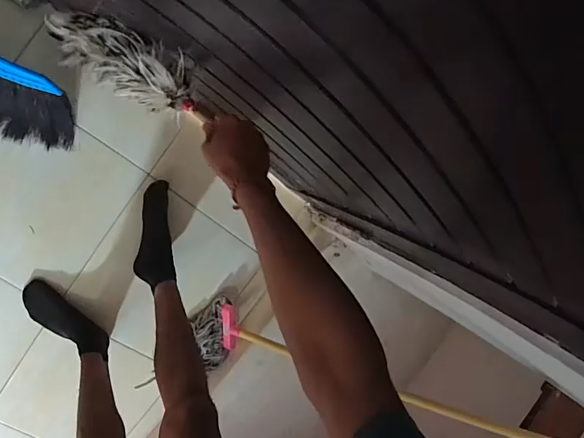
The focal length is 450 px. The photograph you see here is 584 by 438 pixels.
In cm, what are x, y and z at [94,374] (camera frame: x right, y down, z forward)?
(-41.7, 34.5, 87.8)

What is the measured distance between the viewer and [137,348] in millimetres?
1108

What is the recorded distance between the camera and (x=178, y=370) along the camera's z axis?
0.763m

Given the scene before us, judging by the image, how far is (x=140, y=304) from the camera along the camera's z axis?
1070 millimetres

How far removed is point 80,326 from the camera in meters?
0.989

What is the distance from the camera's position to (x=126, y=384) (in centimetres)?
112.8

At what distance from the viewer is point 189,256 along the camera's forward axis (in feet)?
4.920

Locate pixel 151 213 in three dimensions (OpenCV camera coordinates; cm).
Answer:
(-31.3, -1.4, 97.9)

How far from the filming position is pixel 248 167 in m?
0.555

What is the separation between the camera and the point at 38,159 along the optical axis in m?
0.862

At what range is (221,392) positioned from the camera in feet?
3.893

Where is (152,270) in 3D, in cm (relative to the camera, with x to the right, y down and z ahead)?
(-32.0, 11.9, 100.2)
